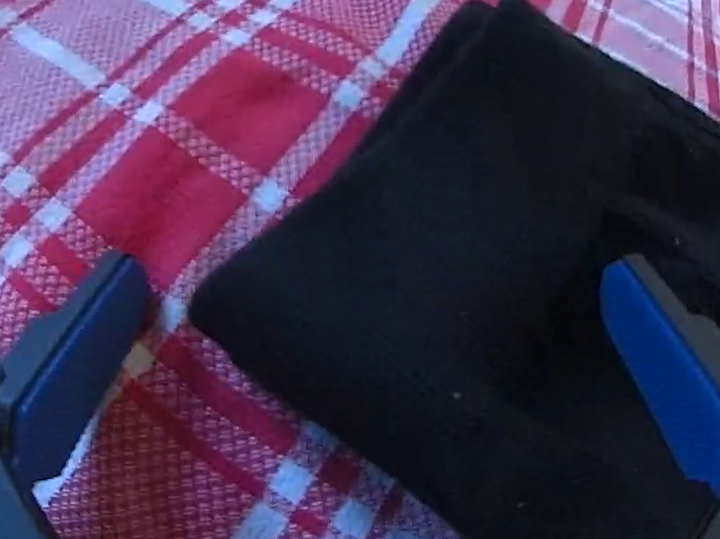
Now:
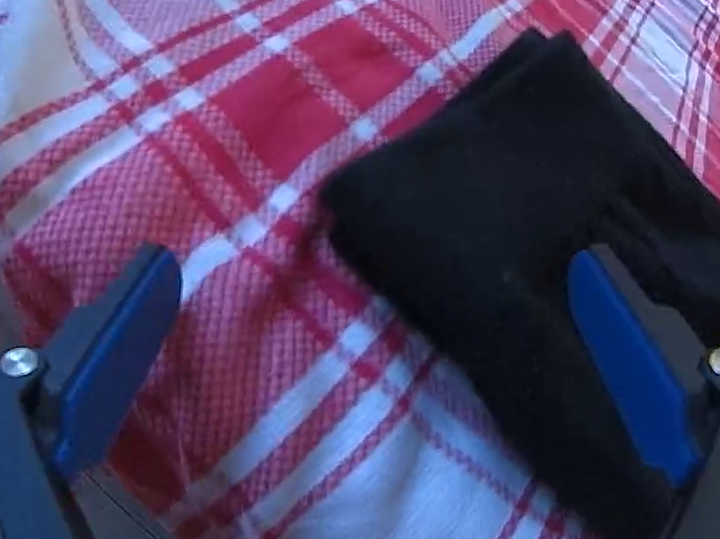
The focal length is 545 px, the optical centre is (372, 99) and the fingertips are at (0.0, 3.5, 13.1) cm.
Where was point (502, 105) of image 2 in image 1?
[451, 111]
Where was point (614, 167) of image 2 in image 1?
[617, 155]
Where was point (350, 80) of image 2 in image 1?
[244, 135]
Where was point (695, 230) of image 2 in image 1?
out of view
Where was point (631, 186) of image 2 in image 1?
[644, 171]
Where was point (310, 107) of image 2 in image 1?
[196, 186]
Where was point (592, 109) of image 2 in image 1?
[573, 84]
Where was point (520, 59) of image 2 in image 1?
[457, 47]
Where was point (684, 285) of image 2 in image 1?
out of view
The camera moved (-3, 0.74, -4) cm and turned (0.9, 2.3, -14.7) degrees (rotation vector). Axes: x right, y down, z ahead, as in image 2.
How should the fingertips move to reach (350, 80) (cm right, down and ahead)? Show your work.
Same point in image 1: (244, 135)
Lens distortion: small
Corrected for the turn = (244, 135) rotated by (-0.9, -2.3, 14.7) degrees = (215, 107)
Shift in x = 215 - 350 = -135 px
Pixels from centre = 215 - 372 = -157 px
Depth = (focal length * move right - pixels from centre * move ahead) / shift = (545 * (-3) - (-157) * (-4)) / (-135) = (-1635 - 628) / (-135) = -2263 / (-135) = 16.8 cm
Right of the camera = (x - centre x) * depth / focal length = (350 - 372) * 16.8 / 545 = -0.7 cm
Down from the camera = (y - centre y) * depth / focal length = (80 - 99) * 16.8 / 545 = -0.6 cm
From the fingertips = (right, down, depth) - fingertips = (-0.7, -0.6, 16.8) - (0.0, 3.5, 13.1) = (-0.7, -4.1, 3.7) cm
If I closed now, would that point be between the fingertips? no
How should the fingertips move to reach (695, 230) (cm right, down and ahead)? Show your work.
Same point in image 1: out of view, so can't triangulate
Depth by eye: about 16.4 cm
Right of the camera: about 11.4 cm
Down from the camera: about 4.6 cm
From the fingertips = (right, down, depth) - fingertips = (11.4, 4.6, 16.4) - (0.0, 3.5, 13.1) = (11.4, 1.1, 3.3) cm
If I closed now, would that point be between the fingertips? no
